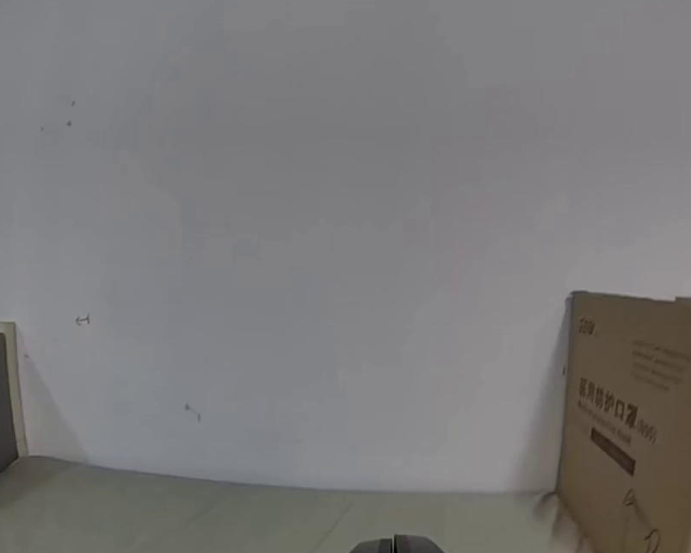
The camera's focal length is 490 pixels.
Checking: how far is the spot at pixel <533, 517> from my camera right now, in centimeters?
Depth: 93.0 centimeters.
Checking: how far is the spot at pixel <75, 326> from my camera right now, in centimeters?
Depth: 122.8 centimeters.
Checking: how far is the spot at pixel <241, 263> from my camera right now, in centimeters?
Depth: 117.5 centimeters.
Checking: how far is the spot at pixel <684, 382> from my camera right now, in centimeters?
Depth: 56.0 centimeters.
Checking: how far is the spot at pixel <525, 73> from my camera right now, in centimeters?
Depth: 109.6 centimeters.
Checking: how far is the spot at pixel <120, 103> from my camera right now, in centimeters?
Depth: 122.0 centimeters.
